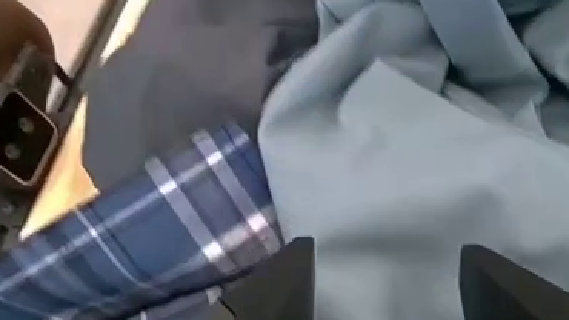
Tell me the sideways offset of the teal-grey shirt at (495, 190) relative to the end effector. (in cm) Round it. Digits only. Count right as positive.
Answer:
3
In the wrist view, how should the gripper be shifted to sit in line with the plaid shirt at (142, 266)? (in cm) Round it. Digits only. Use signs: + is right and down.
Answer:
-8, 3
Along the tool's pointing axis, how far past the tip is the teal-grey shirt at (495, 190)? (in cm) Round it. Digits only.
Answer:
4
